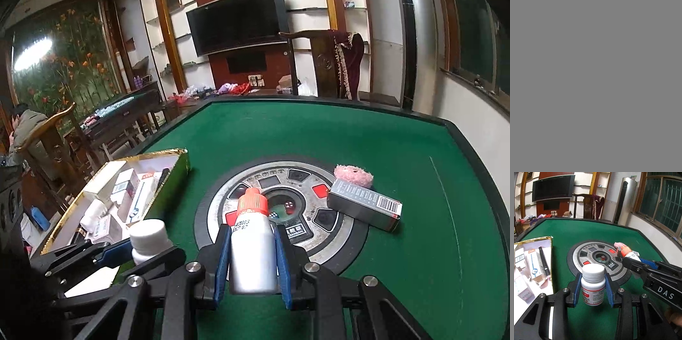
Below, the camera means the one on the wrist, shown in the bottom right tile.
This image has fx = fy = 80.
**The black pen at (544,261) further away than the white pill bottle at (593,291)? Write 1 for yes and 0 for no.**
1

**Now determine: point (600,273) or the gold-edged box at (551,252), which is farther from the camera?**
The gold-edged box at (551,252).

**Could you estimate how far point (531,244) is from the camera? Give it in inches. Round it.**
8 inches.

